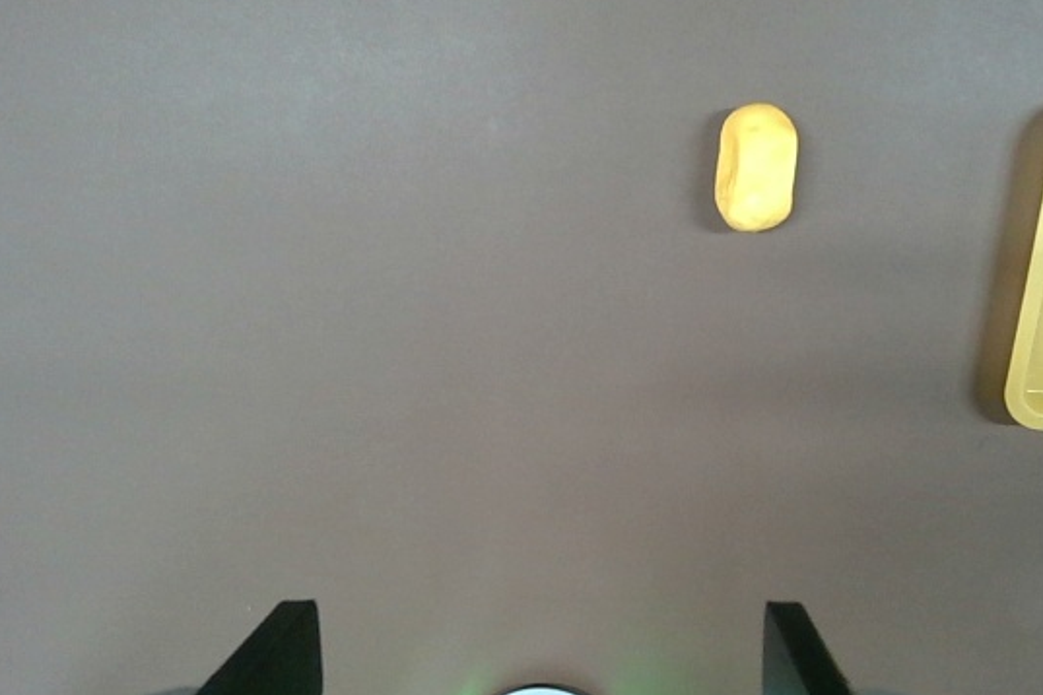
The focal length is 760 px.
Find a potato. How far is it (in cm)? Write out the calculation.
Location: (756, 165)
Opposite edges: (749, 231), (763, 103)
Apparent size = sqrt((763 - 749)^2 + (231 - 103)^2) = 129 px
Physical size ≈ 9.1 cm
Depth = focal length * physical size / apparent size = 760 * 9.1 / 129 = 53.6 cm
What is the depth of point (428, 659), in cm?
71.8
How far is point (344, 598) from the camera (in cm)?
70.3
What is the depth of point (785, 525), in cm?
66.4
